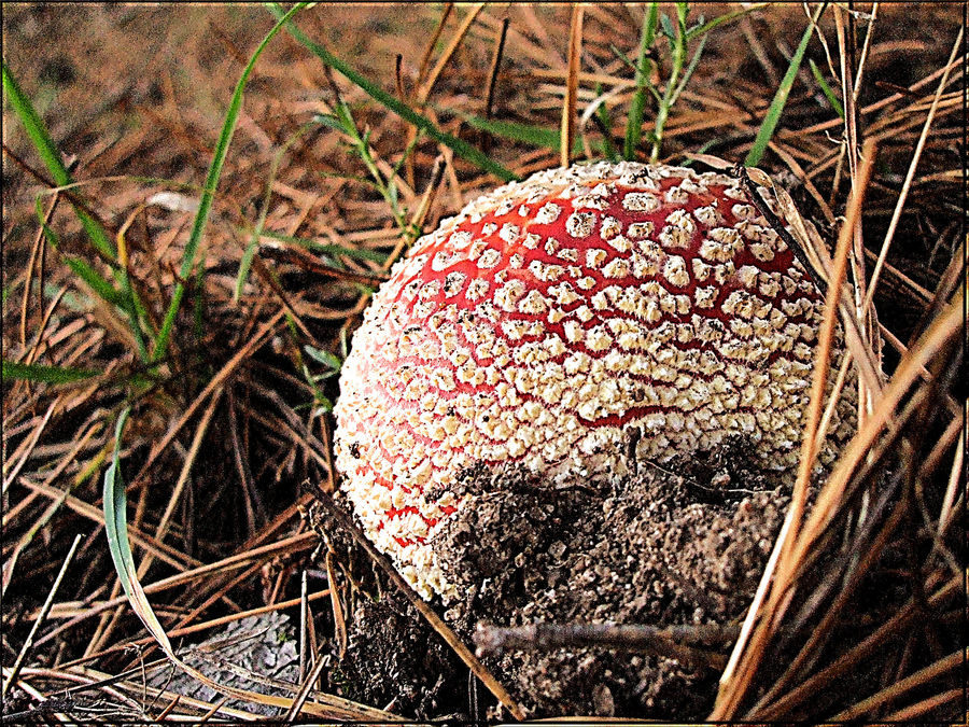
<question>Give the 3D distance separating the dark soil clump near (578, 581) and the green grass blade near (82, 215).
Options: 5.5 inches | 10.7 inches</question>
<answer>5.5 inches</answer>
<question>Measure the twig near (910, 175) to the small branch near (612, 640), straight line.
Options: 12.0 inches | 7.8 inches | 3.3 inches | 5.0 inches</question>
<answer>3.3 inches</answer>
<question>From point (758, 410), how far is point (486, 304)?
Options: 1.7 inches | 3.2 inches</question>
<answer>1.7 inches</answer>
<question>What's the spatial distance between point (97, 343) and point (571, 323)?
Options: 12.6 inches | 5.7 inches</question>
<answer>5.7 inches</answer>
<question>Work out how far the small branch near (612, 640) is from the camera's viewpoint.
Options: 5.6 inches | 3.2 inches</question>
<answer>5.6 inches</answer>
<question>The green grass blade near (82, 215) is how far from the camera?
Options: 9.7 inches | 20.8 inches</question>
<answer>9.7 inches</answer>
